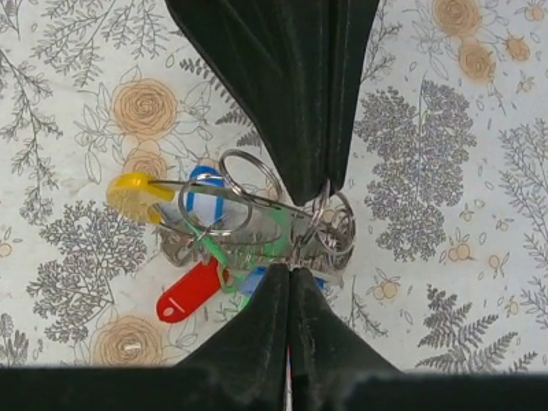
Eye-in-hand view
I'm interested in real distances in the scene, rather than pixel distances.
Distance between the spot at pixel (x=33, y=322) and the spot at pixel (x=360, y=344) please Answer: about 262 millimeters
What's the front-to-back distance from the spot at pixel (x=360, y=344) to the spot at pixel (x=514, y=45), relative to the camera? Answer: about 307 millimeters
Less than 200 millimeters between the lens and the spot at pixel (x=8, y=174)? Write 1 for yes and 0 for no. Answer: 0
Quick one: depth of the spot at pixel (x=381, y=267)? Answer: about 345 millimeters
the spot at pixel (x=318, y=97) vs the spot at pixel (x=426, y=297), which is further away Answer: the spot at pixel (x=426, y=297)
How far from the camera would you say the spot at pixel (x=33, y=322) is? Answer: about 302 millimeters
How far is the spot at pixel (x=381, y=267) away from the spot at pixel (x=426, y=297)? Answer: about 36 millimeters
